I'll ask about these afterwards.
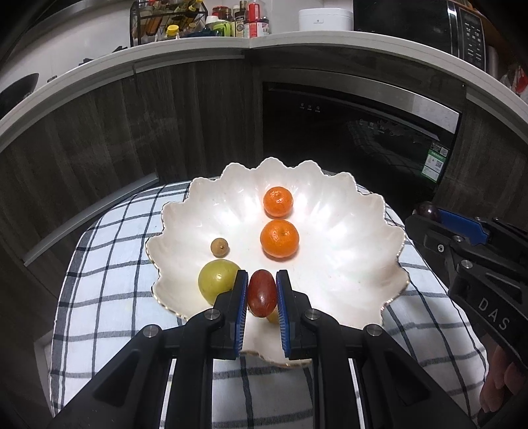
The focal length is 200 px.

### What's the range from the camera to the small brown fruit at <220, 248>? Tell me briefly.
Around 243 mm.

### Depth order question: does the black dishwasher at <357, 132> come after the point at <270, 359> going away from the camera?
Yes.

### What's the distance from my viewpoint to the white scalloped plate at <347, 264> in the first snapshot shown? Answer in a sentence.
I'd estimate 234 mm.

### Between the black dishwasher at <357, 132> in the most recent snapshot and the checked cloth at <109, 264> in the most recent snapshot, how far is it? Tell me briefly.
About 586 mm apart.

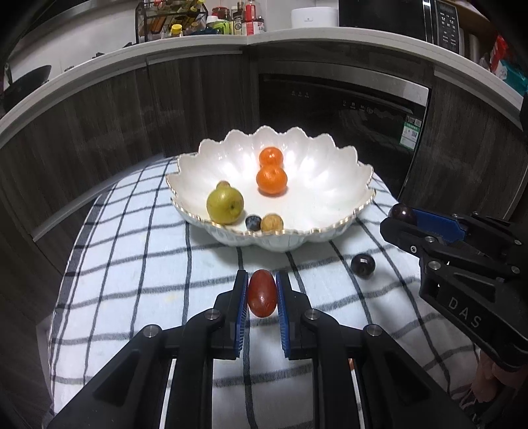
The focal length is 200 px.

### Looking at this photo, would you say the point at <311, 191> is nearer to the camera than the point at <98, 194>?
Yes.

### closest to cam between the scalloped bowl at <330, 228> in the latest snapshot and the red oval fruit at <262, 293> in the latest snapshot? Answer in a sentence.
It looks like the red oval fruit is nearer.

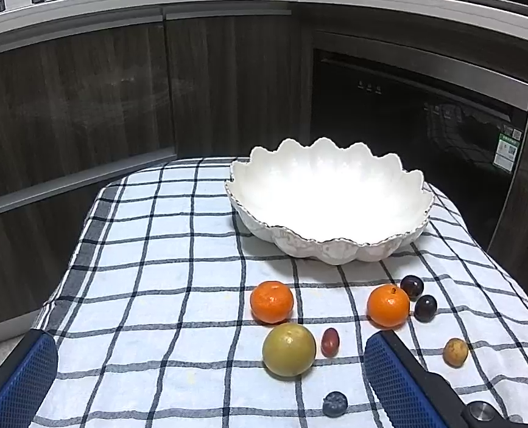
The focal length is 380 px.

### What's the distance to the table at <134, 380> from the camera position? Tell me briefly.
Close to 296 mm.

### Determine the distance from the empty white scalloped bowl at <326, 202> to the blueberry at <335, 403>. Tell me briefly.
Just about 344 mm.

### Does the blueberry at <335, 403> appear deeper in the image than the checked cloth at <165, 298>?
No.

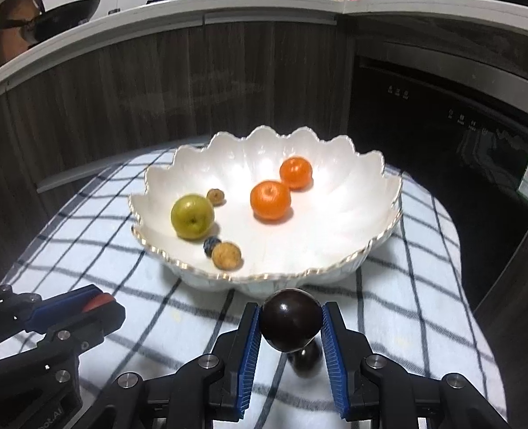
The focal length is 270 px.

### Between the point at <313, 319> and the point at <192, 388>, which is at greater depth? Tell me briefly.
The point at <313, 319>, I'd say.

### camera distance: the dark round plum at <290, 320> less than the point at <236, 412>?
No.

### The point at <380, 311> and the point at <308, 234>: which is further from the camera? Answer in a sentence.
The point at <308, 234> is more distant.

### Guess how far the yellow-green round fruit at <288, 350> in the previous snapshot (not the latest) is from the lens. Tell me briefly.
Depth: 298 mm.

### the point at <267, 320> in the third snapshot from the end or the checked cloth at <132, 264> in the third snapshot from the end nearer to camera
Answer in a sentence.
The closer one is the point at <267, 320> in the third snapshot from the end.

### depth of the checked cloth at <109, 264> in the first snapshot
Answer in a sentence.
The camera is 240 mm from the checked cloth at <109, 264> in the first snapshot.

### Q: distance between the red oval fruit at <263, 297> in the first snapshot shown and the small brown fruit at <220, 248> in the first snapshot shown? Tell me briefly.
roughly 150 mm

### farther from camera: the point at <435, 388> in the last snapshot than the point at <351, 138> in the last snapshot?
No.

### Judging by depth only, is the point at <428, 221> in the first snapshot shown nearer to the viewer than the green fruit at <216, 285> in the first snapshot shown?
Yes.

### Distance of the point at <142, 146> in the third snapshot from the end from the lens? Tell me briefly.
About 536 mm.

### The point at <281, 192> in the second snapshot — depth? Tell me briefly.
311 mm.

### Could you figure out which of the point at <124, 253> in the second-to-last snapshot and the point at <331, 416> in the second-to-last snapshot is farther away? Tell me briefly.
The point at <124, 253> in the second-to-last snapshot.

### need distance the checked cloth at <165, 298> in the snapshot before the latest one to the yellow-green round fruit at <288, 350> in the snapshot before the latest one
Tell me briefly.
Looks like 161 mm.

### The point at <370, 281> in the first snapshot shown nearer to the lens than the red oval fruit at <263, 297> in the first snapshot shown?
No.

